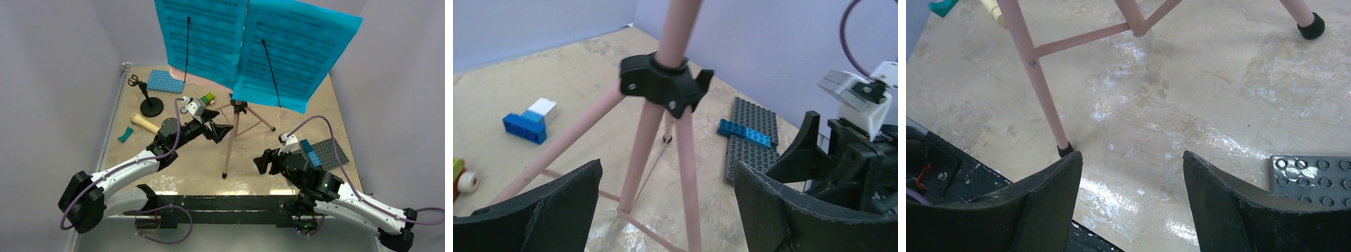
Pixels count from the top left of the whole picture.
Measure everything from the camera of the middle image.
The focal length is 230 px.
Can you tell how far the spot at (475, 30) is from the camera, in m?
~0.469 meters
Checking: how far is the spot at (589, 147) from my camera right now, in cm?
~42.6 centimeters
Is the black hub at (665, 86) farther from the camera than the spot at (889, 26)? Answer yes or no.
no
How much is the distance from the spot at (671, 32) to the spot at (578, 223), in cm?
~12.1 centimeters
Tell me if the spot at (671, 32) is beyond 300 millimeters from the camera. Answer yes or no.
no
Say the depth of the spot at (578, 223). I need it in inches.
~4.4 inches
